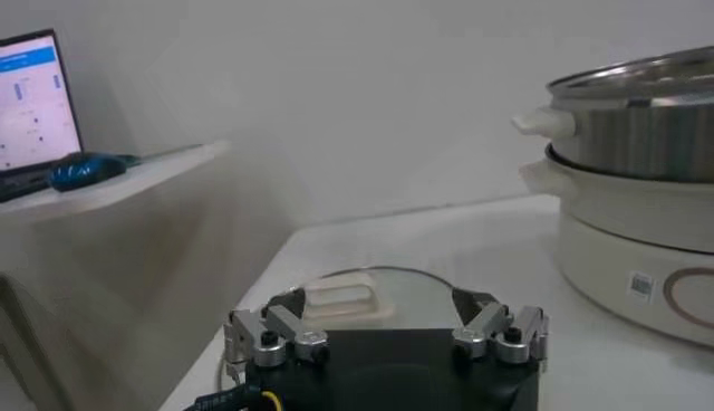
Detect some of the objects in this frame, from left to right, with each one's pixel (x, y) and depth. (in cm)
laptop: [38, 127], 68.1 cm
blue computer mouse: [75, 171], 42.0 cm
white electric cooker: [629, 163], 28.8 cm
stainless steel steamer pot: [653, 117], 26.2 cm

